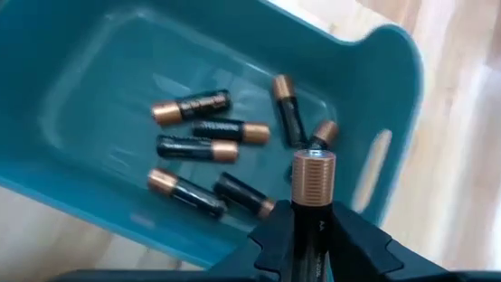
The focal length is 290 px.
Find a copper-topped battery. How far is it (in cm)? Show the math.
Pixel: (202, 104)
Opposite edges: (152, 116), (230, 97)
Span in the image = sqrt((230 - 152)^2 + (116 - 97)^2) = 80 px
Physical span ≈ 4.9 cm
Distance from the camera = focal length * physical span / span in the image = 290 * 4.9 / 80 = 17.8 cm
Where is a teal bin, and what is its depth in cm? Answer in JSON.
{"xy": [97, 58], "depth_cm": 18.7}
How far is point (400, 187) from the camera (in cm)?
22.1
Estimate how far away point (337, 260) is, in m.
0.087
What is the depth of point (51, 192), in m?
0.112
